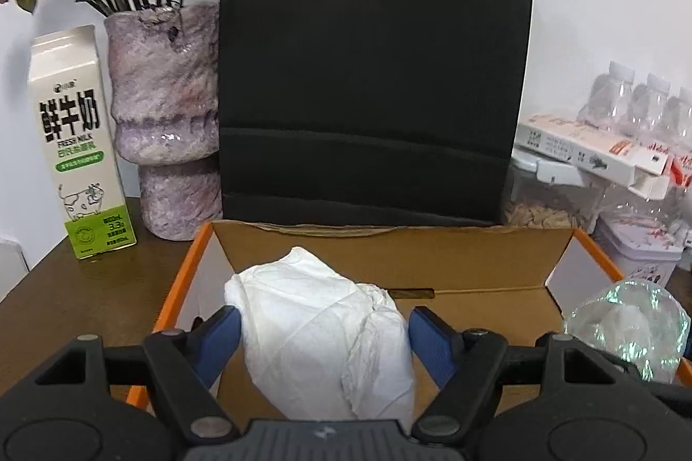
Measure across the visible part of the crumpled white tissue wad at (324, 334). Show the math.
Physical size ≈ 6.2 cm
Opposite edges: (242, 329), (408, 340)
Size in the image = √((408 − 242)² + (340 − 329)²) = 166 px
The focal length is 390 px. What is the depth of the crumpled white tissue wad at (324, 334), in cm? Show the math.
Depth = focal length × physical size / size in the image = 390 × 6.2 / 166 = 14.6 cm
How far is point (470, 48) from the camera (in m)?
0.262
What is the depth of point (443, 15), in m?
0.255
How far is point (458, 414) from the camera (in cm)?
6.2
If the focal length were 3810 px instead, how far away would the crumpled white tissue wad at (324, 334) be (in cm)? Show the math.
Depth = focal length × physical size / size in the image = 3810 × 6.2 / 166 = 142.3 cm
